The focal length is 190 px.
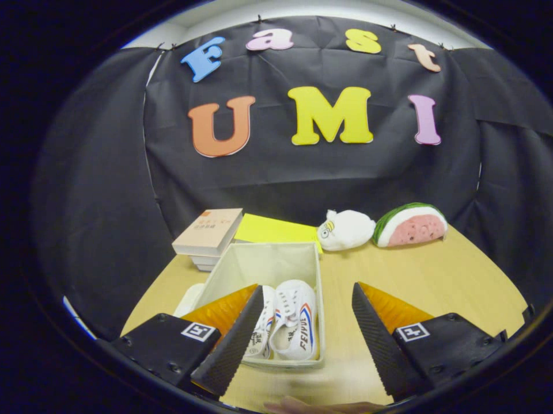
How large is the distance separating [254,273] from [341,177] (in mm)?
565

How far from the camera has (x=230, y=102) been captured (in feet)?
2.14

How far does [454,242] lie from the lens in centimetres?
45.4

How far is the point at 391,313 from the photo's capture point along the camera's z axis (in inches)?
3.01

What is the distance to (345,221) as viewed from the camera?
0.53 m

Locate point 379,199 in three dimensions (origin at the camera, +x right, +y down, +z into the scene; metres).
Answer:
(0.466, -0.044, 0.757)

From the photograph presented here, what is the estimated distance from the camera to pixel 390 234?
49.5 centimetres

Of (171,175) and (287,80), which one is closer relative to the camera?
(287,80)

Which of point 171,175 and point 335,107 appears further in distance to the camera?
point 171,175

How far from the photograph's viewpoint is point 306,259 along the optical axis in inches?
14.99

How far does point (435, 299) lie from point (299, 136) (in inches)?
30.72

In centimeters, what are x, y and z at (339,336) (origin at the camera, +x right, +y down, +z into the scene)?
(10.5, 29.0, 25.7)

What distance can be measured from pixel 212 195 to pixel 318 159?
1.669 feet

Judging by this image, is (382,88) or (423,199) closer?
(382,88)

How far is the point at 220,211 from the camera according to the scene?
673 millimetres

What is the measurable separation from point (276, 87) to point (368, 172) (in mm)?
579

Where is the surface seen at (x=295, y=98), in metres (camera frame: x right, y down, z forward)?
(0.054, -0.507, 0.625)

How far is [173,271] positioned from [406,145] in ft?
3.61

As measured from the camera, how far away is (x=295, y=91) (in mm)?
611

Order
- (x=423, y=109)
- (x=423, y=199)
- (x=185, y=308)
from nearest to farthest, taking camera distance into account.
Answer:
(x=185, y=308), (x=423, y=109), (x=423, y=199)

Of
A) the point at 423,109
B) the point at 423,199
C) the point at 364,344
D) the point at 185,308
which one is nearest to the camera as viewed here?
the point at 364,344

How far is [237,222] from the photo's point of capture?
24.51 inches

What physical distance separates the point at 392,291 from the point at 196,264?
55.3 centimetres
